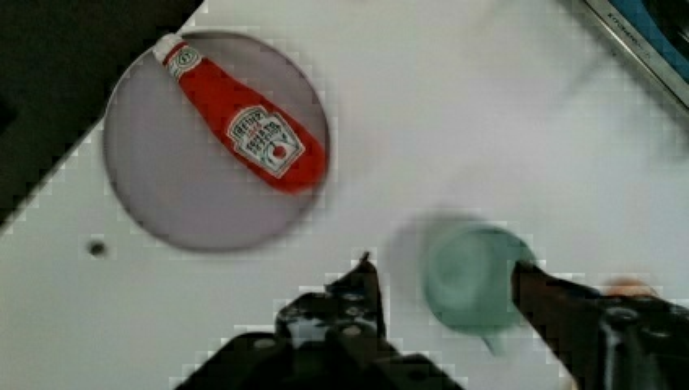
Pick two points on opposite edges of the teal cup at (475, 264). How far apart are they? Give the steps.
Real size ≈ 11.7 cm
Edges: (458, 330), (486, 223)
Size in the image = √((486 − 458)² + (330 − 223)²) = 111 px
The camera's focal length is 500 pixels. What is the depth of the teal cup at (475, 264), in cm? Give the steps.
Distance from the camera = focal length × real size / size in the image = 500 × 11.7 / 111 = 52.7 cm
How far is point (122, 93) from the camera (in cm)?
50.6
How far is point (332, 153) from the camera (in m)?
0.54
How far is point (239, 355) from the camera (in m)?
0.10
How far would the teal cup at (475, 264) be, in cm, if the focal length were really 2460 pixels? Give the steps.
Distance from the camera = focal length × real size / size in the image = 2460 × 11.7 / 111 = 259.3 cm
